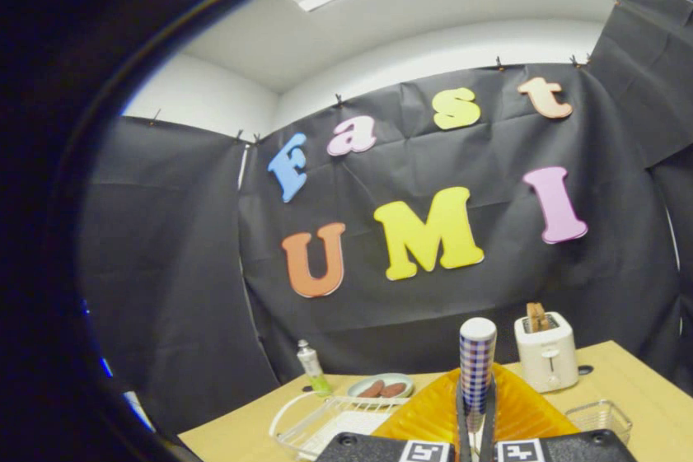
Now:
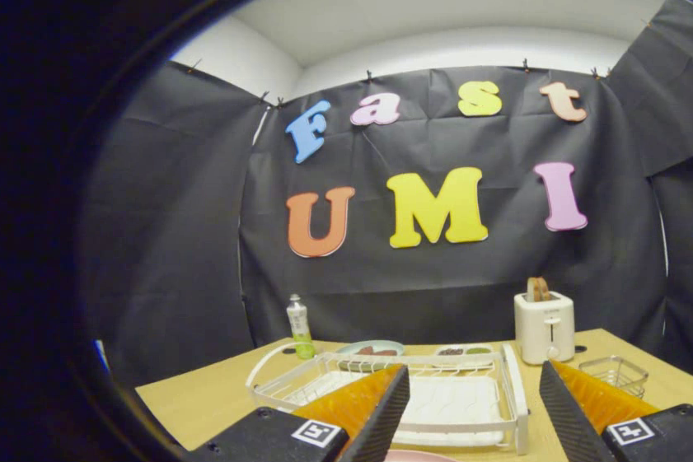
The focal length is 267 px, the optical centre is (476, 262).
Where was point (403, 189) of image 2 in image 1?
[391, 219]
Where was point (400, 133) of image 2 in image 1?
[380, 159]
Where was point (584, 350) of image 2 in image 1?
[590, 371]
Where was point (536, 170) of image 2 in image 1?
[526, 179]
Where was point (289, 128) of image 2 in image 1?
[271, 167]
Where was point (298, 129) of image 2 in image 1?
[279, 167]
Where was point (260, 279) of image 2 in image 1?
[272, 321]
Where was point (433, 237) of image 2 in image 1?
[428, 265]
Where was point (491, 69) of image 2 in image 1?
[463, 74]
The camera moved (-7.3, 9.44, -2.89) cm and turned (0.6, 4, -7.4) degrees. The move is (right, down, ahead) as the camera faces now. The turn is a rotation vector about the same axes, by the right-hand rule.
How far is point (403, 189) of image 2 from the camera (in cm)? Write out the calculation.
Match in image 1: (391, 219)
Lens distortion: too large to triangulate
Estimated depth: about 90.7 cm
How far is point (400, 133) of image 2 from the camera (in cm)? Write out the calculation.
Match in image 1: (380, 159)
Lens distortion: too large to triangulate
Estimated depth: about 90.8 cm
